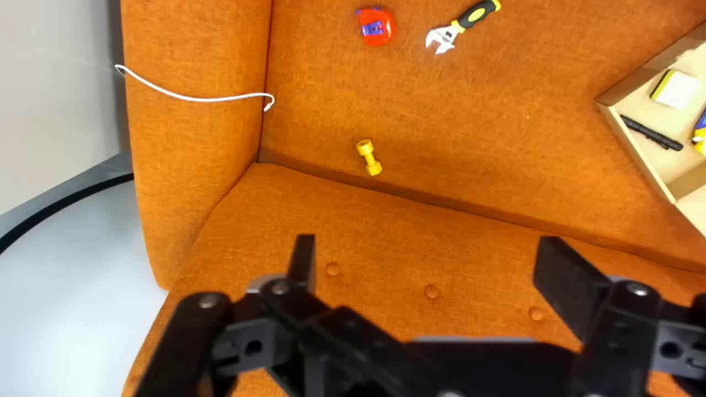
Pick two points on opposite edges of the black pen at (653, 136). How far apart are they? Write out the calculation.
True size: about 12.5 cm
Endpoints: (622, 121), (681, 150)
Size in the image = sqrt((681 - 622)^2 + (150 - 121)^2) = 66 px
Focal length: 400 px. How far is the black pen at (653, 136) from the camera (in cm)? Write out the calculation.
Distance from the camera = focal length * true size / size in the image = 400 * 12.5 / 66 = 75.8 cm
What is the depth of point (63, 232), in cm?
101.1
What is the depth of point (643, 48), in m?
0.703
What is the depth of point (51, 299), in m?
0.899
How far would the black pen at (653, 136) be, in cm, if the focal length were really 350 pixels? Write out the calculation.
Distance from the camera = focal length * true size / size in the image = 350 * 12.5 / 66 = 66.3 cm
